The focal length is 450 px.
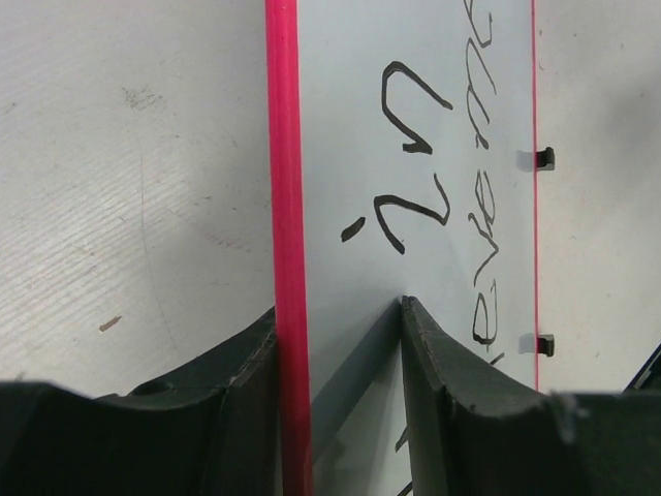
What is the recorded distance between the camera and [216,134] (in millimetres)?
280

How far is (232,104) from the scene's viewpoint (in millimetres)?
283

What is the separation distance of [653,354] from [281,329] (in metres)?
0.487

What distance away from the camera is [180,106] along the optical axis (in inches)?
10.71

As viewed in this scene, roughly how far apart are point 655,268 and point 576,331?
0.128 meters

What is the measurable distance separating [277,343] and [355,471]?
5.7cm

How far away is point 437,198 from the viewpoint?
18.1cm

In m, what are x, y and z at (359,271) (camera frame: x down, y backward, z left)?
(0.007, -0.134, -0.009)

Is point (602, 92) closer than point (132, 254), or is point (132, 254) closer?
point (132, 254)

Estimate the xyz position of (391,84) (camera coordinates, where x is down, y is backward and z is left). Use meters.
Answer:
(-0.056, -0.151, -0.021)

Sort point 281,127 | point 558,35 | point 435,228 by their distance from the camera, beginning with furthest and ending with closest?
point 558,35
point 435,228
point 281,127

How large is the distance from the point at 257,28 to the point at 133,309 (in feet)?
0.615

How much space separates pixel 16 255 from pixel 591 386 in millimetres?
461

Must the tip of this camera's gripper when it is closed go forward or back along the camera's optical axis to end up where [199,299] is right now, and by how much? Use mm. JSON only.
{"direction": "forward", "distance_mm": 130}

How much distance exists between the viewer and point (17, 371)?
9.73 inches

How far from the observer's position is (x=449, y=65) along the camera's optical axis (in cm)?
19.3

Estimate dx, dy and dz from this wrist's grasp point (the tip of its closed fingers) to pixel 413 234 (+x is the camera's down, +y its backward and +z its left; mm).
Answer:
(-24, -14, -23)

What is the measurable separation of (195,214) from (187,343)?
0.256 ft

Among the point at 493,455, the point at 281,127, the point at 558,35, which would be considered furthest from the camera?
the point at 558,35

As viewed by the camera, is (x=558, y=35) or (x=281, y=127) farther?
(x=558, y=35)

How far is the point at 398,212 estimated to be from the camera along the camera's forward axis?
154 millimetres

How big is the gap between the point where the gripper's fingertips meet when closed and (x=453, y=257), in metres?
0.068

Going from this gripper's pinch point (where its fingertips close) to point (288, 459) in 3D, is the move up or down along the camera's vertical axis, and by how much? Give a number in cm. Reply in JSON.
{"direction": "down", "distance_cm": 3.4}

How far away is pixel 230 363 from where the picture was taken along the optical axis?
0.294 ft

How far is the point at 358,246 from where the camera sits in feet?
0.438

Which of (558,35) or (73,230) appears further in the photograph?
(558,35)

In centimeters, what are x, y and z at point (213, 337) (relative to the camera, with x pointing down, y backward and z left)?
(5.5, -28.2, 7.2)
